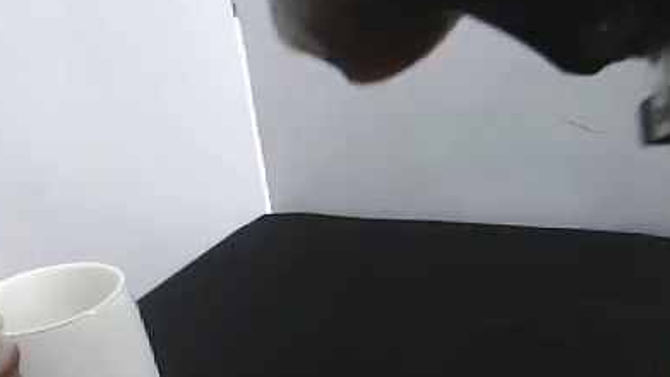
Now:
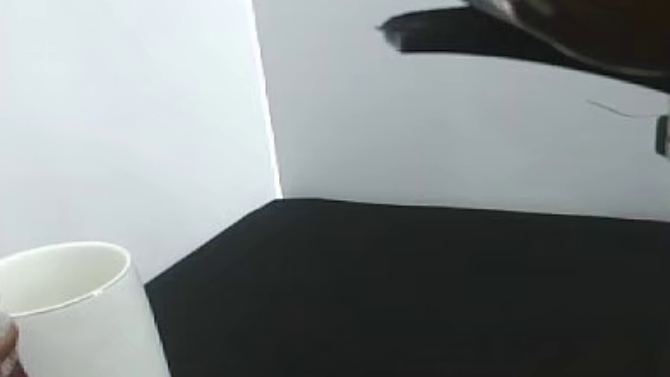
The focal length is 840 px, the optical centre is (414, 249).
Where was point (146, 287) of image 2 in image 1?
[138, 303]
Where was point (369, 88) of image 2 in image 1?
[353, 107]
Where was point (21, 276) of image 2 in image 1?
[18, 297]
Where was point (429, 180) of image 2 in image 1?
[411, 194]
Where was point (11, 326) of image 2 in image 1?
[14, 347]
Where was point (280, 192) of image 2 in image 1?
[269, 207]
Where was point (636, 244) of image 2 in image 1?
[606, 255]
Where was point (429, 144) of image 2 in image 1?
[411, 160]
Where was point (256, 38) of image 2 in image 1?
[244, 60]
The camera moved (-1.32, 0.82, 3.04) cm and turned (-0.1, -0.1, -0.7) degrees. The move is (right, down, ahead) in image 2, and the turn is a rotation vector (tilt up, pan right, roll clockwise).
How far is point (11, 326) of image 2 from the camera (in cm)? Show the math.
Match in image 1: (14, 347)
Lens distortion: small
With the camera's turn undone = (14, 347) rotated by (0.1, 0.1, 0.7) degrees = (15, 341)
Shift in y = 341 - 326 = 15 px
Pixels from centre = 341 - 249 = 92 px
Depth = (focal length * move down - pixels from centre * move ahead) / shift = (840 * 0.82 - 92 * 3.04) / 15 = (688.8 - 279.68) / 15 = 409.12 / 15 = 27.3 cm
